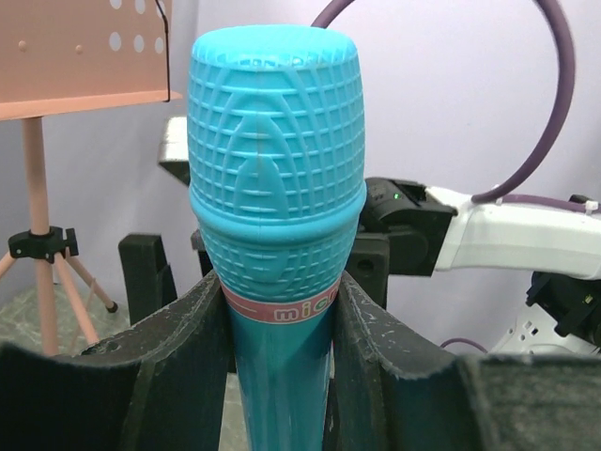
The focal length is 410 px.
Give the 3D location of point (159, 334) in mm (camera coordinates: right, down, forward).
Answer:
(-29, 23, 84)

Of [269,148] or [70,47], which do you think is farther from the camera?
[70,47]

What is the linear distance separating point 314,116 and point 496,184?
647 millimetres

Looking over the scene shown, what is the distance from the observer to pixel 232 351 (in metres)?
0.13

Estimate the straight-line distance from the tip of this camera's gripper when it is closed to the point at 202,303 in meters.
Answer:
0.05

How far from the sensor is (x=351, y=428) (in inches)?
3.64

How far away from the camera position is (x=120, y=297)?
827 mm

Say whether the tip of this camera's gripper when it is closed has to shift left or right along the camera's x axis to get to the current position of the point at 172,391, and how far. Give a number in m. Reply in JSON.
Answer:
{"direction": "left", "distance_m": 0.018}

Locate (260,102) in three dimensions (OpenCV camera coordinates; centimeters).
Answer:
(-0.8, -2.4, 7.8)

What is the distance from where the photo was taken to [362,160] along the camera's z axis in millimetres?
97

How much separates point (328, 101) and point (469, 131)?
61.3 centimetres

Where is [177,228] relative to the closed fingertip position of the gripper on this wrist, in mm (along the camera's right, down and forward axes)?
(-228, -12, 618)

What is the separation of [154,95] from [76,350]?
0.45m

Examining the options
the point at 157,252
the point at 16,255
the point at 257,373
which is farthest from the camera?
the point at 16,255

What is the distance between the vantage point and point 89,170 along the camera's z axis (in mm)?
750

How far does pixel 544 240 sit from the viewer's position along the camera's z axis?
0.34m

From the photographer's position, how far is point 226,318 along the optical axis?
121mm

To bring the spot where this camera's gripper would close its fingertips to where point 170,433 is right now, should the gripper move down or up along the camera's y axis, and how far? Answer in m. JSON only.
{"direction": "down", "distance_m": 0.019}

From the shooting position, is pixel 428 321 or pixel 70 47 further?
pixel 428 321

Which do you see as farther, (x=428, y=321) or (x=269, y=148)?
(x=428, y=321)

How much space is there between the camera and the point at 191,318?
93 mm

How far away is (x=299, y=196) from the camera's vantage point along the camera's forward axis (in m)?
0.09

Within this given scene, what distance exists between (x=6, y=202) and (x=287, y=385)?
0.77 meters

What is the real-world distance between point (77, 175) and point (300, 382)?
771mm

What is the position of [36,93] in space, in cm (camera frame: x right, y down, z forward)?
(-24.4, -12.2, 37.2)

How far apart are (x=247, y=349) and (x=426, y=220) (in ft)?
0.68

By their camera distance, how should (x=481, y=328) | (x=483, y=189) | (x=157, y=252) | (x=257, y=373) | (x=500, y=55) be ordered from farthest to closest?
(x=481, y=328), (x=483, y=189), (x=500, y=55), (x=157, y=252), (x=257, y=373)
